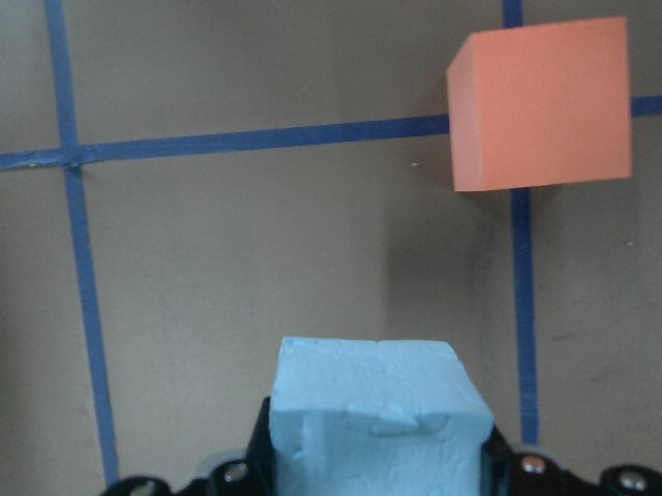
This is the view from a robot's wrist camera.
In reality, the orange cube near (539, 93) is 8 cm wide.
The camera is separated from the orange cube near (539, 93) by 19 cm.
